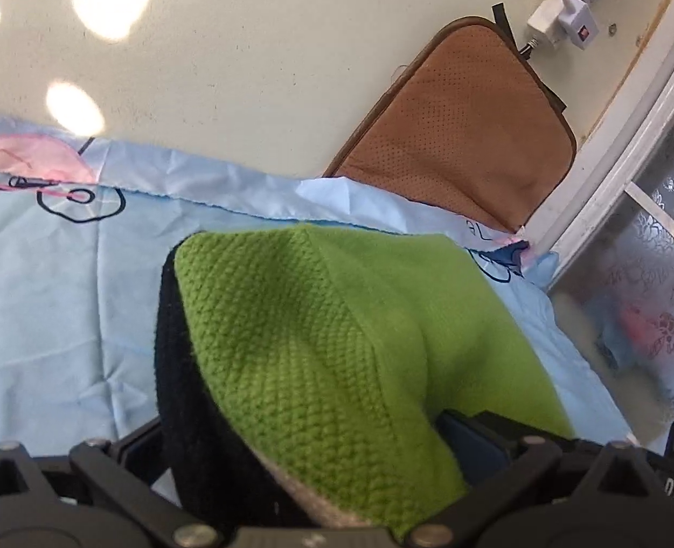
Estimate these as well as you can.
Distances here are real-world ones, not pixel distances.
The Euclidean distance from the point at <370, 74> to the point at <412, 25> measures 7.2 centimetres.
From the camera's viewpoint, the farther of the point at <462, 87> and the point at <197, 91> is the point at <462, 87>.
The camera is separated from the point at <263, 7> by 28.9 centimetres.
The depth of the point at <370, 74> is 37.4 centimetres.
The depth of the point at <412, 25> is 34.9 centimetres.
